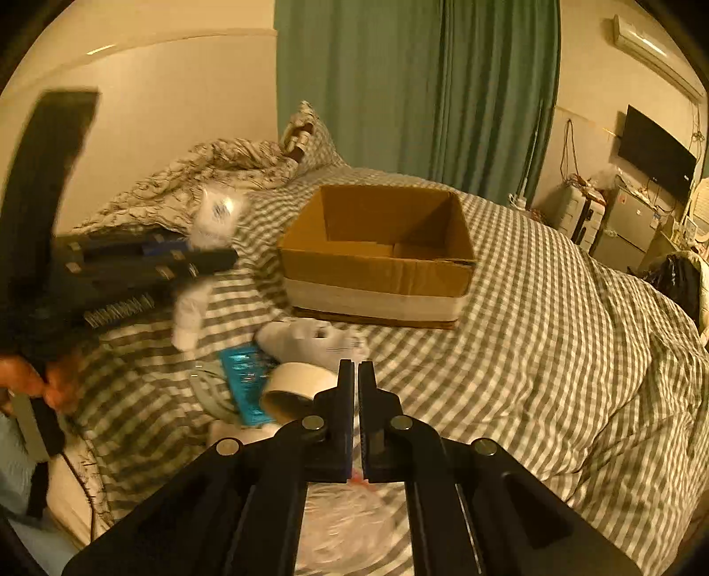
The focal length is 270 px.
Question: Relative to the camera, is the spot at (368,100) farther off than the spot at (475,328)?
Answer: Yes.

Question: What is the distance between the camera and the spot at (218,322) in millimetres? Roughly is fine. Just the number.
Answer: 286

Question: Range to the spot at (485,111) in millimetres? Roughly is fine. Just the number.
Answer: 1584

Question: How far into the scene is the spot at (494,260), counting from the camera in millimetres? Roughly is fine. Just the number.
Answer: 426

